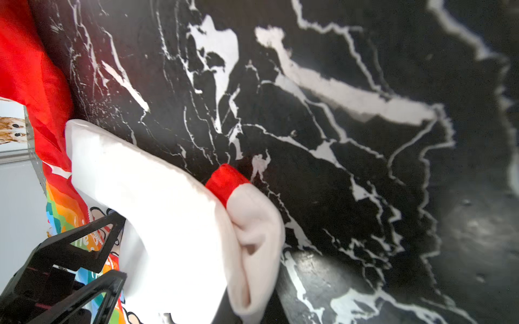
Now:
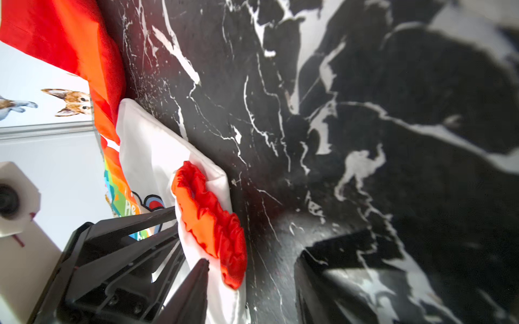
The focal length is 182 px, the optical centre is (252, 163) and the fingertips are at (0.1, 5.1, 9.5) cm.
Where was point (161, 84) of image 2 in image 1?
[113, 111]
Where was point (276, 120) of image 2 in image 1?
[208, 138]
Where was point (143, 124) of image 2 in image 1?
[99, 140]
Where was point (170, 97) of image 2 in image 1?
[123, 122]
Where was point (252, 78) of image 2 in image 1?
[188, 108]
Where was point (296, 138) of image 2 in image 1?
[222, 150]
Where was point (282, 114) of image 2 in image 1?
[211, 134]
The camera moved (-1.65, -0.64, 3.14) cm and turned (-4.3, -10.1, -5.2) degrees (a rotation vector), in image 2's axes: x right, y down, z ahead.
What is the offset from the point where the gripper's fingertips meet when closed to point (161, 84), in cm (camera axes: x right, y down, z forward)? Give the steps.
Match in image 1: (113, 111)
Lens distortion: small
Without the rotation = (113, 111) rotated by (4.3, 10.1, 5.2) degrees = (161, 92)
Disparity in y = 92 - 84 = 8 px, too small to triangulate
Estimated depth ~ 16.5 cm
Right of the camera ~ -8.2 cm
Down from the camera ~ -6.7 cm
Offset = (right, down, depth) - fingertips = (-8.2, -6.7, 16.5) - (0.1, 5.1, 9.5) = (-8.3, -11.8, 7.0) cm
Between the fingers? no
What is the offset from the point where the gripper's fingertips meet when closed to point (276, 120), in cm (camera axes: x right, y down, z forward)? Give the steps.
Match in image 1: (208, 138)
Lens distortion: small
Without the rotation = (208, 138) rotated by (4.3, 10.1, 5.2) degrees = (244, 122)
Disparity in x = 244 - 276 = -32 px
Pixels from centre = 244 - 252 = -8 px
Depth = (focal length * move right - pixels from centre * move ahead) / disparity = (182 * (-1.65) - (-8) * 3.14) / (-32) = (-300.3 - (-25.12)) / (-32) = -275.18 / (-32) = 8.6 cm
Right of the camera = (x - centre x) * depth / focal length = (276 - 252) * 8.6 / 182 = 1.1 cm
Down from the camera = (y - centre y) * depth / focal length = (120 - 163) * 8.6 / 182 = -2.0 cm
Offset = (right, down, depth) - fingertips = (1.1, -2.0, 8.6) - (0.1, 5.1, 9.5) = (1.0, -7.1, -0.9) cm
Between the fingers? no
